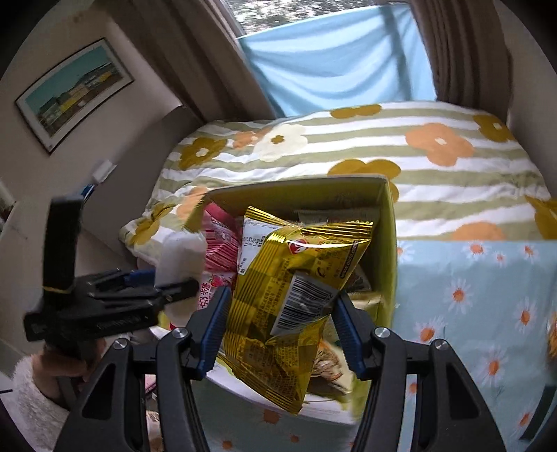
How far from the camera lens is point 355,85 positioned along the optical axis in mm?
942

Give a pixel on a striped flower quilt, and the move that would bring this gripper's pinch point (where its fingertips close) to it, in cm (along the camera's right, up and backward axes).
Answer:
(418, 139), offset (49.4, 38.3, -45.9)

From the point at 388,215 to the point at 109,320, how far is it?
0.802 ft

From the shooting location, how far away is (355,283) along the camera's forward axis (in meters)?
0.229

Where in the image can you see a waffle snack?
(552, 334)

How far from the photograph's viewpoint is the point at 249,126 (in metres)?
1.131

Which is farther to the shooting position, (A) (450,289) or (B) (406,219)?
(B) (406,219)

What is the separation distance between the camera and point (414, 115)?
0.652 m

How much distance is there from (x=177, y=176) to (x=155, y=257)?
488 mm

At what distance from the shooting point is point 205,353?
6.6 cm

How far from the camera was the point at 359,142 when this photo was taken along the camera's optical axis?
0.698m

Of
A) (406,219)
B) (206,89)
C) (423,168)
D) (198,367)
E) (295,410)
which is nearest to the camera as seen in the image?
(198,367)

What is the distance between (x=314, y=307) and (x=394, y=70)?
1327mm

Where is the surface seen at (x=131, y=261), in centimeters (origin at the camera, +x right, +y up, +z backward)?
(-77.2, -12.7, -92.6)

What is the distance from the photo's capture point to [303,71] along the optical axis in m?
0.967

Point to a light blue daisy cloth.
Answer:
[487,296]

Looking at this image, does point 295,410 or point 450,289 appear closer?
point 295,410

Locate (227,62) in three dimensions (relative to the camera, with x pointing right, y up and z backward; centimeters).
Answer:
(-30.7, 103.3, -92.5)

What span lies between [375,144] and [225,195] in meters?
0.610

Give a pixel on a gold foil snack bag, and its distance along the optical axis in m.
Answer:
[296,285], 0.091 m

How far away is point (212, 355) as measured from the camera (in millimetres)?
72
